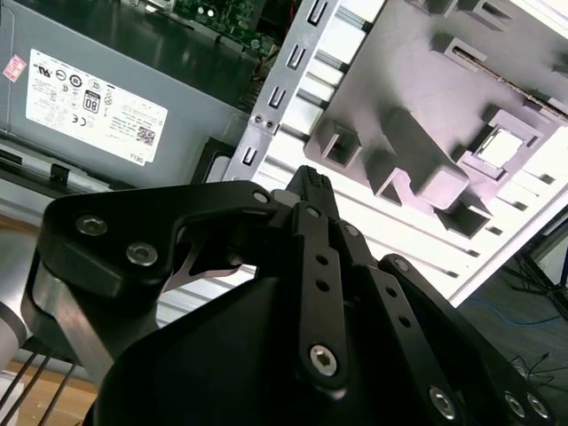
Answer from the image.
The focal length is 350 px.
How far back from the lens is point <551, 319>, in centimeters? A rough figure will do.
170 cm.
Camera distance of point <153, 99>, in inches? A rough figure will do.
8 in.
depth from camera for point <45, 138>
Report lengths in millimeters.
215 mm.
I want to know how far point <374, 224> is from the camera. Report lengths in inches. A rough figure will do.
17 in.
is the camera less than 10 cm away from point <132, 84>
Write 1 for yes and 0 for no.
0
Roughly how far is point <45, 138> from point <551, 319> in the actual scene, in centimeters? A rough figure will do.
217 cm.
